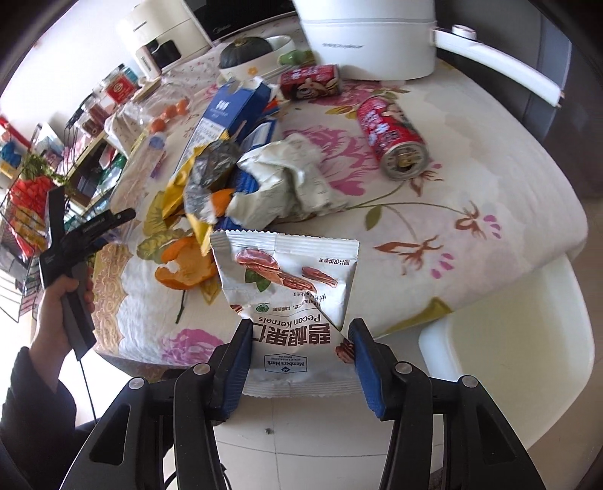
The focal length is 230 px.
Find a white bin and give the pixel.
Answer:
(519, 362)

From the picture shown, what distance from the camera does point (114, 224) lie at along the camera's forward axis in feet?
0.789

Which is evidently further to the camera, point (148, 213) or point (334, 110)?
point (148, 213)

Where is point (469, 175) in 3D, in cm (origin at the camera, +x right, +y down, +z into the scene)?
(16.8, -9.0, 17.7)

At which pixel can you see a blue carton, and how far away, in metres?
(225, 117), 0.201 metres

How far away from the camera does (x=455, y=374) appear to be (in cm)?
16.8

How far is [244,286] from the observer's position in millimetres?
128

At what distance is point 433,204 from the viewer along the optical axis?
17.9 centimetres

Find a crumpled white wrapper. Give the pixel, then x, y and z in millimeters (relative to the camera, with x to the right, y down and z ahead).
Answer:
[286,181], at (-12, -61, 159)

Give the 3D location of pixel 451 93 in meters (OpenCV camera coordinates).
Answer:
(0.226, -0.262, 0.225)

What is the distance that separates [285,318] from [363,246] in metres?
0.099

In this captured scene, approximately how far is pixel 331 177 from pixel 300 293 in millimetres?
146

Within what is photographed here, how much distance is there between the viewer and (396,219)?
0.184 meters

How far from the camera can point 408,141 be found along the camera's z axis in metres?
0.155

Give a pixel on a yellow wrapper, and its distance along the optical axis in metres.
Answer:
[181, 188], 0.169 metres

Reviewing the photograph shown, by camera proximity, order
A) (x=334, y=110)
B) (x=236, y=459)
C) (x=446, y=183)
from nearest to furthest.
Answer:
(x=446, y=183) → (x=334, y=110) → (x=236, y=459)

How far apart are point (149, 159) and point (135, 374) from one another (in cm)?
37.4

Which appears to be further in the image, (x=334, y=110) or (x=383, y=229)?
(x=334, y=110)

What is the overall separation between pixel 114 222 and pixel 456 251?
397 mm

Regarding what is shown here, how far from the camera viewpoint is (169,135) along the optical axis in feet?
1.278

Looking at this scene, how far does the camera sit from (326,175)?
22.3 centimetres
